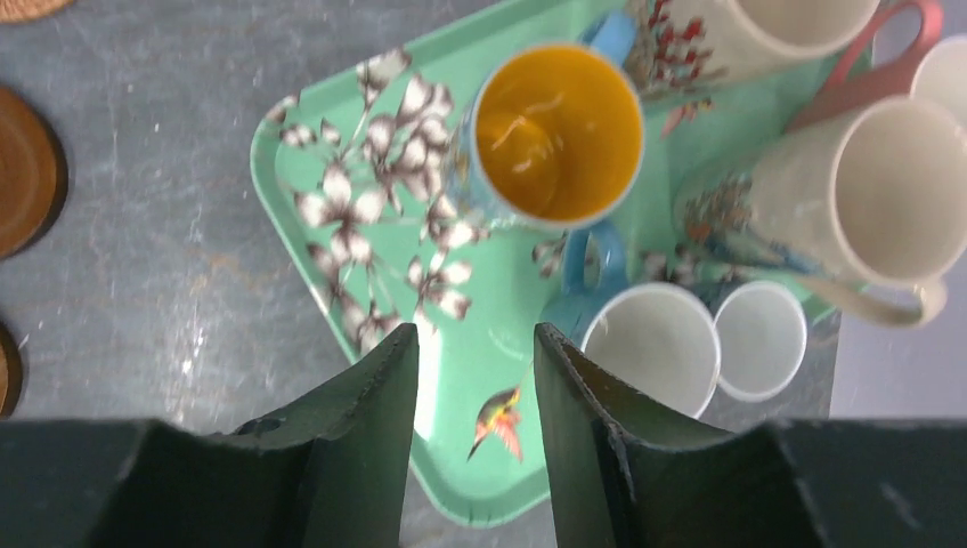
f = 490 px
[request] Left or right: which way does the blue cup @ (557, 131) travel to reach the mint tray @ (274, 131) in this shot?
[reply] left
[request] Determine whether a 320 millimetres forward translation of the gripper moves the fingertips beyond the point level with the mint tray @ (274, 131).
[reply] Yes
